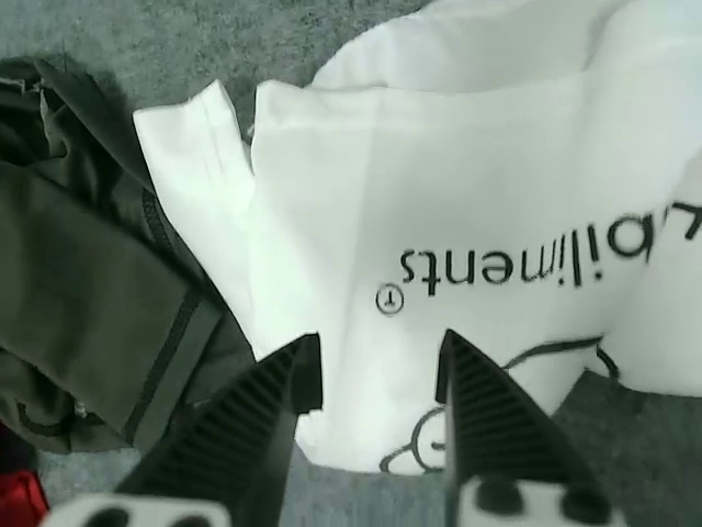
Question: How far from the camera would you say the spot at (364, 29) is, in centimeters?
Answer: 23.0 cm

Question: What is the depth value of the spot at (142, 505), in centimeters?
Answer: 7.3 cm

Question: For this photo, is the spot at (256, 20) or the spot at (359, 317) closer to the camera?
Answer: The spot at (359, 317)

